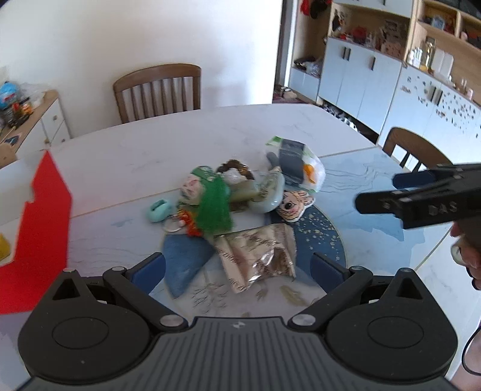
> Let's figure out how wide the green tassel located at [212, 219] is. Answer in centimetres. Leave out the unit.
3.8
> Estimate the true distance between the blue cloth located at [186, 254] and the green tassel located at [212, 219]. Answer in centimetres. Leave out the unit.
5.6
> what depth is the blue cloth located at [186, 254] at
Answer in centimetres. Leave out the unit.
27.1
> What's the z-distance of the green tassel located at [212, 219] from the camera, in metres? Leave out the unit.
0.282
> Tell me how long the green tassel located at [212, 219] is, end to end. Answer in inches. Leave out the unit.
2.6
